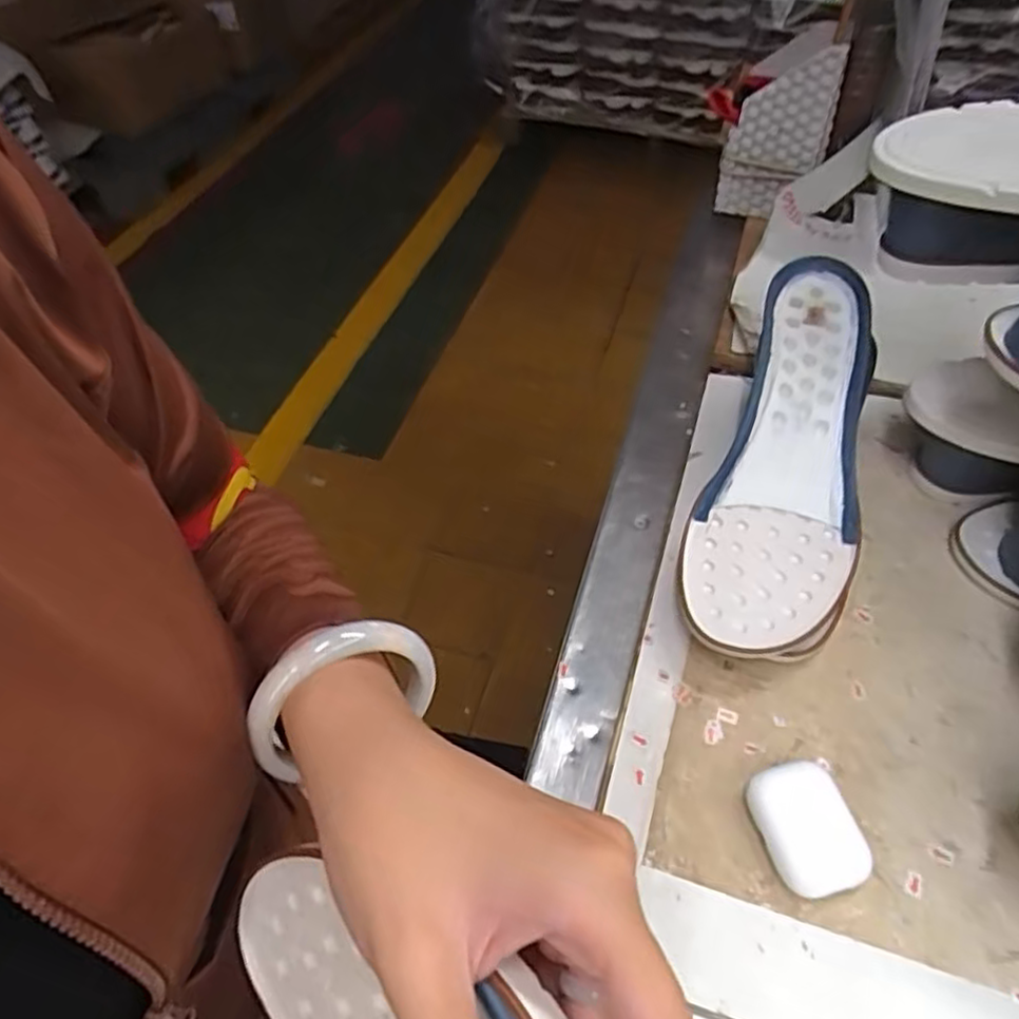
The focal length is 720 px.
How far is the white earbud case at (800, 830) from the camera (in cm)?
35.4
